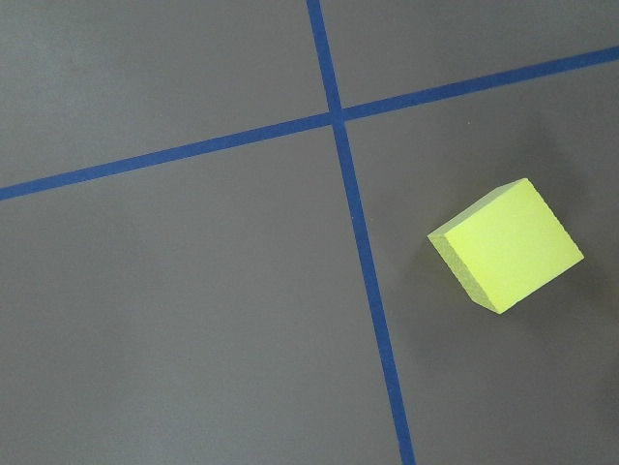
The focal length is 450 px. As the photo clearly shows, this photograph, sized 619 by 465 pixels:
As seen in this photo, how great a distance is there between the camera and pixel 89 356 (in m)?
0.365

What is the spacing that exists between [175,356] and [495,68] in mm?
332

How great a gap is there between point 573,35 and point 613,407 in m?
0.276

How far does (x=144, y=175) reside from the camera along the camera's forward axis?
0.360 meters

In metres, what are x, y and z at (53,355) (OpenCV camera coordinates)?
(-0.210, 0.099, 0.368)

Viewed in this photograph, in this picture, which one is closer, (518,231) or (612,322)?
(518,231)

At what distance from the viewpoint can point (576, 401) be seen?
33.1cm

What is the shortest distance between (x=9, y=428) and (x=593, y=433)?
0.463 meters

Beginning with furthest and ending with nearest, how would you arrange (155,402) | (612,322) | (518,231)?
1. (155,402)
2. (612,322)
3. (518,231)

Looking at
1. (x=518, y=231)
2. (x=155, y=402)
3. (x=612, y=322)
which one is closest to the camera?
(x=518, y=231)

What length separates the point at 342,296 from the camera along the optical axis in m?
0.346

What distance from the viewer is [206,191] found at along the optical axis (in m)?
0.356

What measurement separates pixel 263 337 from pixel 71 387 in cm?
16.6

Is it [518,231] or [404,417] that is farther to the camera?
[404,417]

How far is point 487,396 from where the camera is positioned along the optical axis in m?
0.336

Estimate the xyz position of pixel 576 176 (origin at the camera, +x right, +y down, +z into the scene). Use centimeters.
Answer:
(19.7, -4.2, 33.0)

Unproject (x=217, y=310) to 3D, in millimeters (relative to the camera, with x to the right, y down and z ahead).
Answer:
(-73, 60, 355)

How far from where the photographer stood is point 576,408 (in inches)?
13.02

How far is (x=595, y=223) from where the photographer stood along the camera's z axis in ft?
1.081

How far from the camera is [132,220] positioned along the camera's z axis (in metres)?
0.361

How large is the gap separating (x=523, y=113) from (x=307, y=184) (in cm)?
17.0

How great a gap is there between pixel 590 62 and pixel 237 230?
0.292 metres

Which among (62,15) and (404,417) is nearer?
(404,417)
